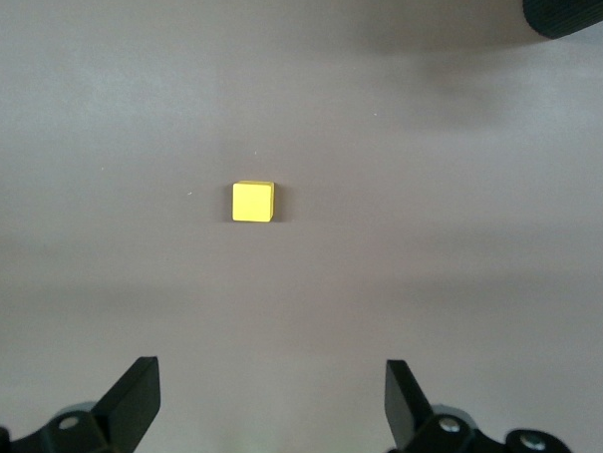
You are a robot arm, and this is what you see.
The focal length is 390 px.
[request] Can you tell me whether pixel (375, 393) or pixel (524, 98) is closer to the camera? Reply in plain English.
[reply] Between pixel (524, 98) and pixel (375, 393), the nearer to the camera turns out to be pixel (524, 98).
[request] Is pixel (118, 21) nearer to the camera than pixel (138, 291), or the other way round? Reply in plain English.
[reply] Between pixel (138, 291) and pixel (118, 21), the one that comes first in depth is pixel (118, 21).
[request] Checking: how far is pixel (168, 318) from my camera right now? Reply in plain English.
[reply] Along the camera's viewing axis, pixel (168, 318) is 603 mm out.
[request] Report the depth value at pixel (167, 65). Reply in plain English.
[reply] The camera depth at pixel (167, 65) is 526 mm.
